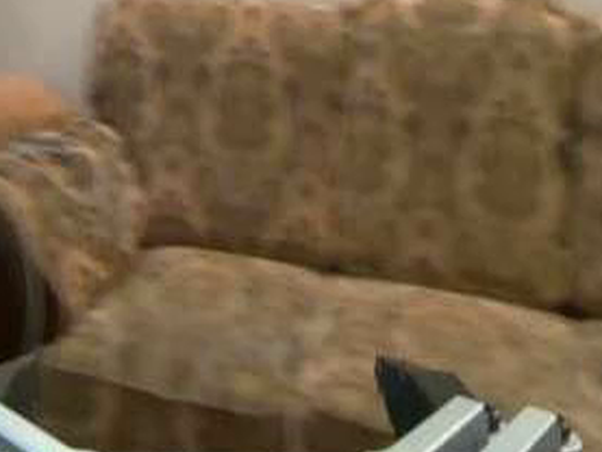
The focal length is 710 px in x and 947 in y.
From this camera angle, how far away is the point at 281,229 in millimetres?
1855

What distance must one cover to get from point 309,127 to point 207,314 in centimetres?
51.9

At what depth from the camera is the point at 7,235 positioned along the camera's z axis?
1.389 m

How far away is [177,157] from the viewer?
188.2 centimetres

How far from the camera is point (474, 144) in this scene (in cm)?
179.5

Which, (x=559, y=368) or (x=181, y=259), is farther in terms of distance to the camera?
(x=181, y=259)

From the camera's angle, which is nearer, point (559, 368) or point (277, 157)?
point (559, 368)

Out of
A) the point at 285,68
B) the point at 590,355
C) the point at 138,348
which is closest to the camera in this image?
the point at 138,348

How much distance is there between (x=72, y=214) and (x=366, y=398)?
0.722m

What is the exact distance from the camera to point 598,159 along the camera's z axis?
1762mm

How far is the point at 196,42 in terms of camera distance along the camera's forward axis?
1.872 meters

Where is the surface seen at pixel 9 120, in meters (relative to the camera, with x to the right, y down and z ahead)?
(-0.807, -0.217, 1.849)

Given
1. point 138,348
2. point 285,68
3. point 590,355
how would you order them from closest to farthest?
point 138,348
point 590,355
point 285,68

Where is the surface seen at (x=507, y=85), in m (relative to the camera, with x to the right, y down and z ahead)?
(0.480, -0.255, 1.783)

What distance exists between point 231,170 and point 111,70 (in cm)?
40.2

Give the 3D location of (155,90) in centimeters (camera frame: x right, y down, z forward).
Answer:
(-40.0, -27.9, 188.7)

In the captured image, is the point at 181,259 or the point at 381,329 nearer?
the point at 381,329

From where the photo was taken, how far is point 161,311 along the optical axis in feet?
4.911

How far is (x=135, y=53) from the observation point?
6.198 ft

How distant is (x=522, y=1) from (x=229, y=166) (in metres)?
0.787

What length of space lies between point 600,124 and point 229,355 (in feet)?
3.178

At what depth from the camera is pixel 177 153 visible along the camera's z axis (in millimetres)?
1882

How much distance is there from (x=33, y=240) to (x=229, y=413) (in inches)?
19.28
